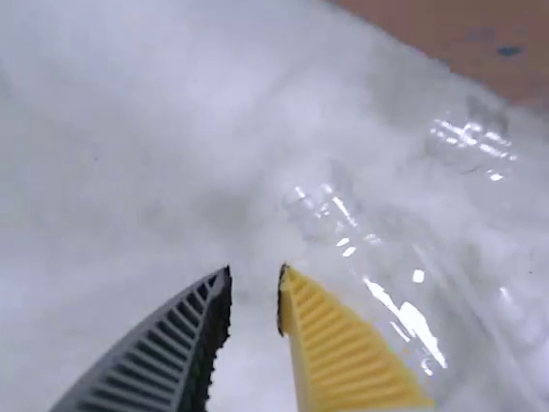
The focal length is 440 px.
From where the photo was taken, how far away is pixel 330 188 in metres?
0.145

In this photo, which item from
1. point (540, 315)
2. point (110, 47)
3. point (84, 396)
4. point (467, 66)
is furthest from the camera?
point (540, 315)

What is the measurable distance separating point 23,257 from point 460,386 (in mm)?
158

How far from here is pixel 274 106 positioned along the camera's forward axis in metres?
0.136

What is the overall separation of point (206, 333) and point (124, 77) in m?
0.074

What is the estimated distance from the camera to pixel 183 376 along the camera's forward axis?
88 millimetres

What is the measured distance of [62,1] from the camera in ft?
0.386

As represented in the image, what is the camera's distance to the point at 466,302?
0.163 metres

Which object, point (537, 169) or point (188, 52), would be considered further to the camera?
point (537, 169)

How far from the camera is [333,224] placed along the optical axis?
146 millimetres

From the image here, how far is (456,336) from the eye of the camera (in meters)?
0.164

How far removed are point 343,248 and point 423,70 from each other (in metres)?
0.065

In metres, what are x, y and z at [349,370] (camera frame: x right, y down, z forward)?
(0.016, 0.035, 0.092)

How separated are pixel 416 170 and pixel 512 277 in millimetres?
58

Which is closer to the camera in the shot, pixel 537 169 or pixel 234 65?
pixel 234 65

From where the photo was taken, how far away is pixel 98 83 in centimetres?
12.2

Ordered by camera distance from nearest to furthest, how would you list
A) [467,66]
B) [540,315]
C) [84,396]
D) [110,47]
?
[84,396] → [110,47] → [467,66] → [540,315]

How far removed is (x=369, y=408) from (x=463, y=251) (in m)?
0.096

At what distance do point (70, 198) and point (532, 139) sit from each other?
0.158 metres

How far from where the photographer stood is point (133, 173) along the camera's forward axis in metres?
0.127

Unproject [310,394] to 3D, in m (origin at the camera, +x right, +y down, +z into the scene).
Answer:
(0.007, 0.038, 0.087)

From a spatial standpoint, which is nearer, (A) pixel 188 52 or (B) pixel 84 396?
(B) pixel 84 396

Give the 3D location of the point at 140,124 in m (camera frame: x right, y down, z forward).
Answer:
(-0.039, -0.023, 0.126)
